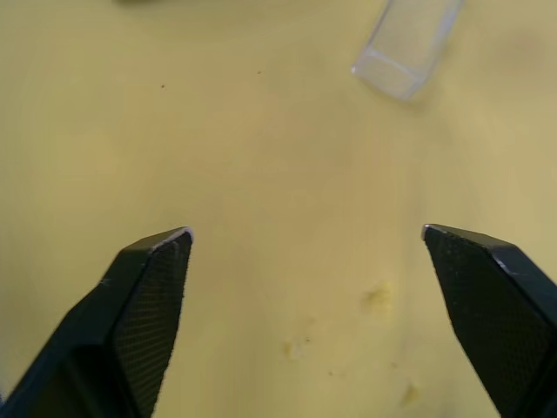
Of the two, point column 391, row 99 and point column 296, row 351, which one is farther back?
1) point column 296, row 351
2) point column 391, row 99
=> 2
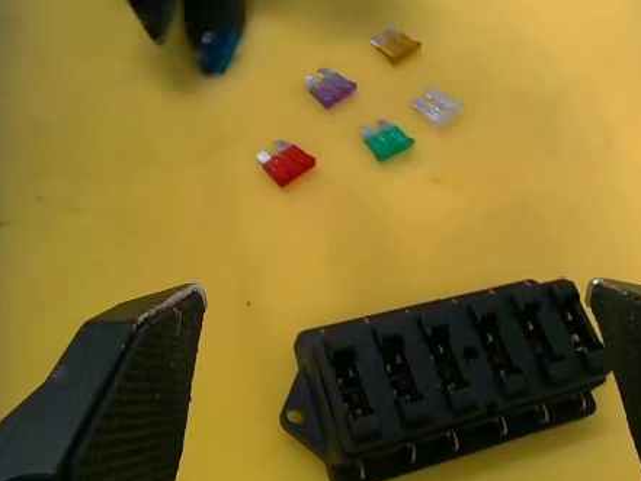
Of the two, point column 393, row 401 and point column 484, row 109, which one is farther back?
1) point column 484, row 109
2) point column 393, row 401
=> 1
